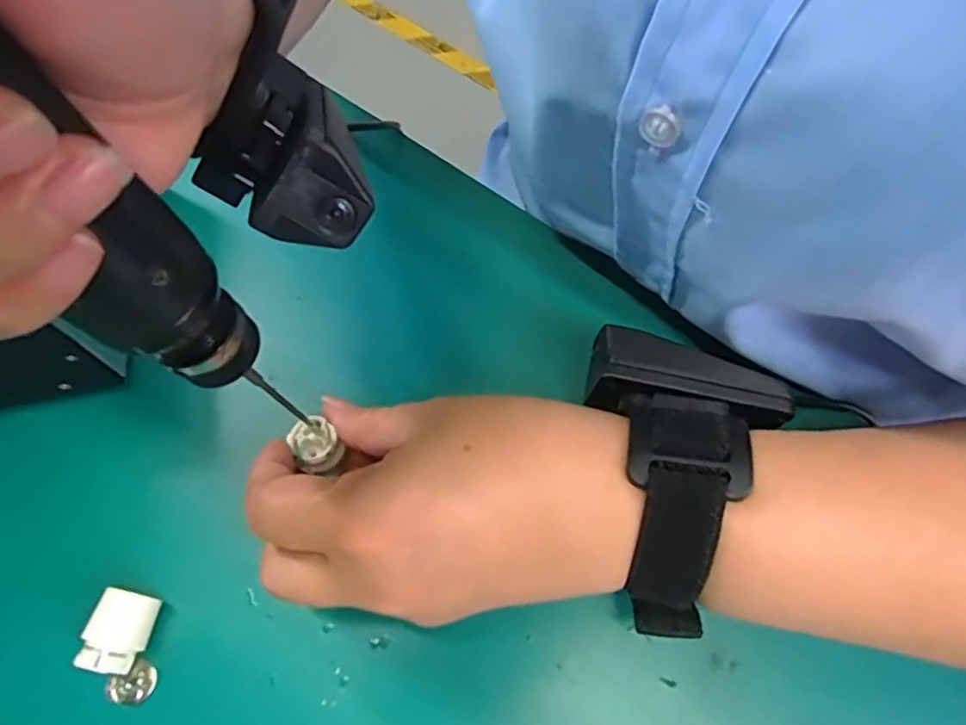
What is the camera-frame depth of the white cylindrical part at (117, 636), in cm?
23.8
